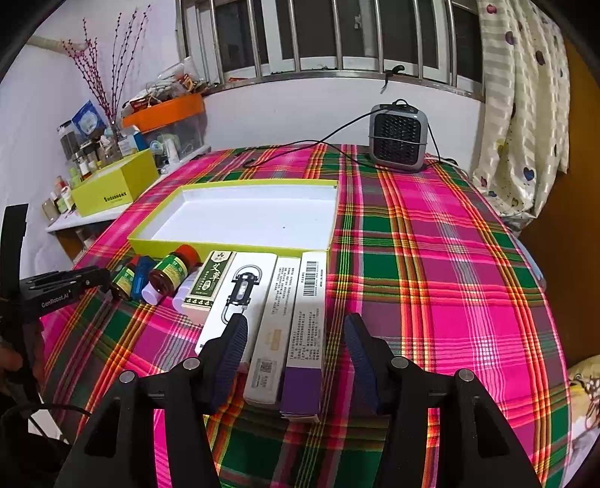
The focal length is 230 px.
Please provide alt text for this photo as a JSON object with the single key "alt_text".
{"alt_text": "A table with a bright plaid cloth holding an open tray, several narrow boxes, bottles and a small corded appliance, with dark gripper parts in the foreground."}
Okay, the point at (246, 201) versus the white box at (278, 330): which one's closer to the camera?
white box at (278, 330)
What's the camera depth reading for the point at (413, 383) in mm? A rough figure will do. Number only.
62
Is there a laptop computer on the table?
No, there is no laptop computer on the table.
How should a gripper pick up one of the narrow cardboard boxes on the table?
Grip its long sides gently.
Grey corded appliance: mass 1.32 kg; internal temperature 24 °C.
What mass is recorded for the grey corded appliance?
The recorded mass of the grey corded appliance is 1.32 kg.
